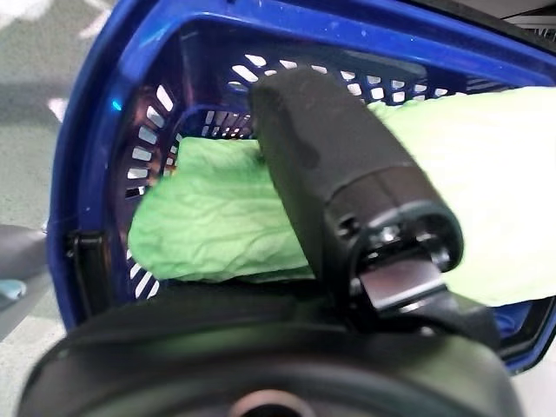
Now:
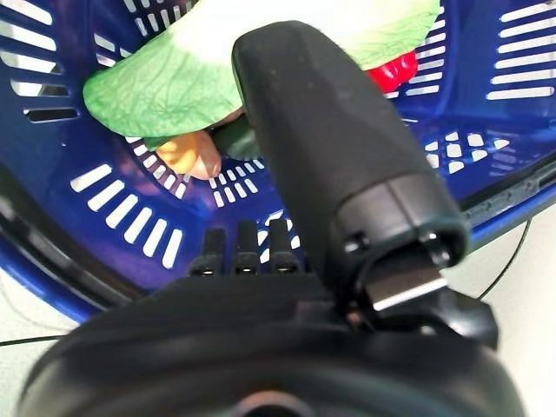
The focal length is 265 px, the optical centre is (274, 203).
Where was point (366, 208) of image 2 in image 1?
moved
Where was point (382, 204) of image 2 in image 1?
moved
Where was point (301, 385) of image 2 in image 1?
on the gripper
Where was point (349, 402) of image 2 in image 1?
on the gripper
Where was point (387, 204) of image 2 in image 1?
moved
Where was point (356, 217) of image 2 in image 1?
moved
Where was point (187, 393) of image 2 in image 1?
on the gripper
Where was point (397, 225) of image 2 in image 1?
moved
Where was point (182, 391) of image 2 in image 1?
on the gripper
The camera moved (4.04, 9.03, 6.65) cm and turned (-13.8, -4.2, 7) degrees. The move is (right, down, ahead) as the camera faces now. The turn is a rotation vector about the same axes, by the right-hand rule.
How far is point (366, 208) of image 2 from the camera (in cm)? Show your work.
Same point in image 1: it moved, so can't triangulate
Depth ≈ 5.3 cm
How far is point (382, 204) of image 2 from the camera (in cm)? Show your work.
Same point in image 1: it moved, so can't triangulate
Depth ≈ 5.3 cm
